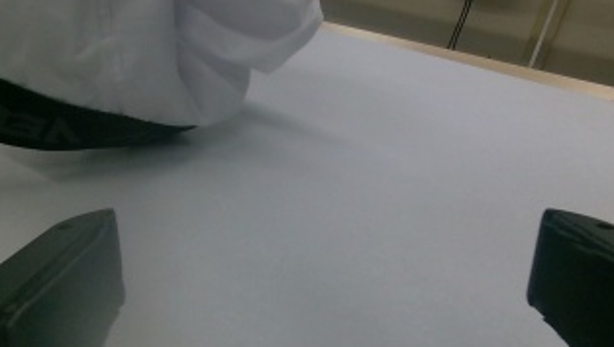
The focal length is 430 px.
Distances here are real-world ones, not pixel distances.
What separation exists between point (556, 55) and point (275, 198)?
4.668 ft

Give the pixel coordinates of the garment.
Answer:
(114, 28)

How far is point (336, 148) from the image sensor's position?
27.2 centimetres

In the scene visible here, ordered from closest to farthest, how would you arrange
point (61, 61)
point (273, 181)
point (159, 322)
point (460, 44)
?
point (159, 322), point (61, 61), point (273, 181), point (460, 44)

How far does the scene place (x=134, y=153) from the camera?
0.819 ft

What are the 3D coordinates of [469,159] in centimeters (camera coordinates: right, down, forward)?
(10.1, -0.8, 27.1)

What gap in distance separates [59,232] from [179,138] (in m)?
0.199

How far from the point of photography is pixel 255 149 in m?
0.264

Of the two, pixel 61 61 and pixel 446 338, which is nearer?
pixel 446 338

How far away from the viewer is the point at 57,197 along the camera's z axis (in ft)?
0.693

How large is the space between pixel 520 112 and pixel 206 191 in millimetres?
247

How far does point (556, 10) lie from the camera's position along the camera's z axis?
1.307 metres

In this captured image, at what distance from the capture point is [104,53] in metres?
0.192

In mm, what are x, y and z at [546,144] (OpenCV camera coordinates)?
(161, -19, 295)

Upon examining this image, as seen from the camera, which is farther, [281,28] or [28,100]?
[281,28]

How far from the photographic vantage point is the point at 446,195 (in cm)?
23.9

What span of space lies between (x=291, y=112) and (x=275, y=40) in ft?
0.248

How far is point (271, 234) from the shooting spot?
0.662 feet
